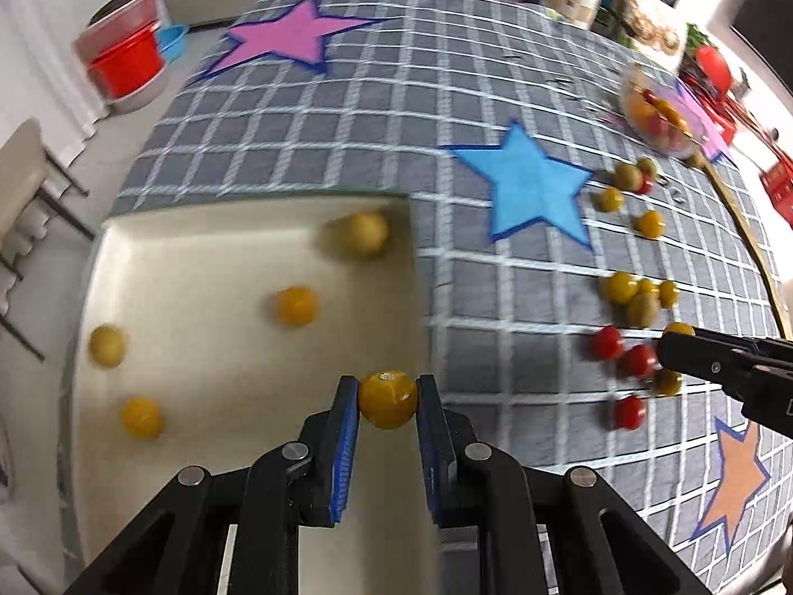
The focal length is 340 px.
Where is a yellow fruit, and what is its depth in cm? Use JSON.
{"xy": [388, 395], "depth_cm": 11.1}
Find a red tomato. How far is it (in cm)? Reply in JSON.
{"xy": [608, 345], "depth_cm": 17.7}
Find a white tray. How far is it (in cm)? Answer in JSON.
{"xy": [187, 279], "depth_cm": 19.3}
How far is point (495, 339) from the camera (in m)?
0.191
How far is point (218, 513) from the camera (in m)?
0.062
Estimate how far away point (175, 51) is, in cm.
110.7
